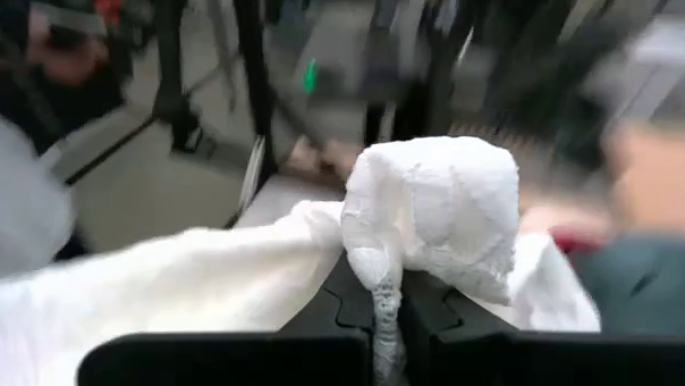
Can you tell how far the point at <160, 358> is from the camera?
0.035 meters or so.

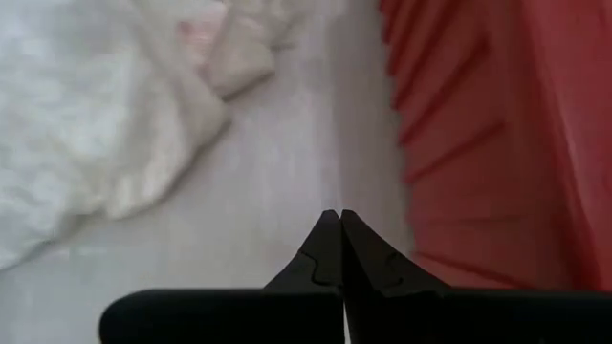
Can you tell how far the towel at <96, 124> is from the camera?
0.222 meters or so.

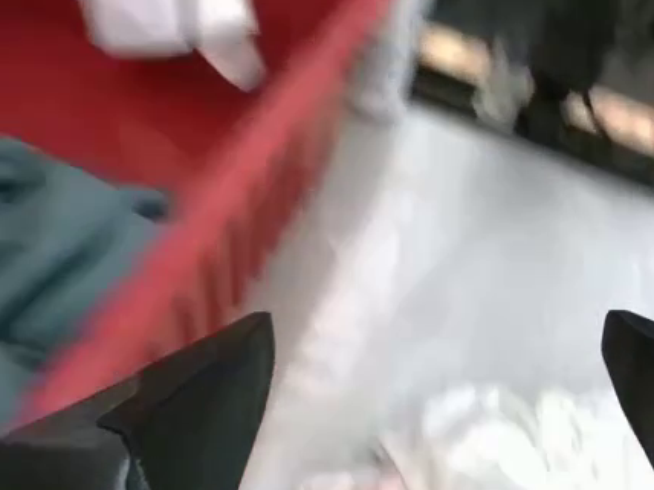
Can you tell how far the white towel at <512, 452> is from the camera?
0.330 meters or so.

